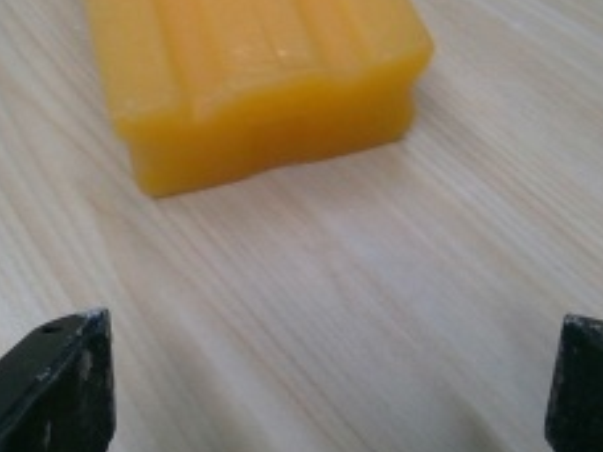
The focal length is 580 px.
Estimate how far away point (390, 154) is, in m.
0.150
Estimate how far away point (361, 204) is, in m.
0.144
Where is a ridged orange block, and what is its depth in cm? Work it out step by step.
Position in the image: (260, 70)
Endpoints: (104, 88), (411, 88)
Span in pixels = 411 - 104 = 307 px
Real span ~ 6.8 cm
Distance = focal length * real span / span in pixels = 580 * 6.8 / 307 = 12.8 cm
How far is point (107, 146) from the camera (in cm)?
15.4
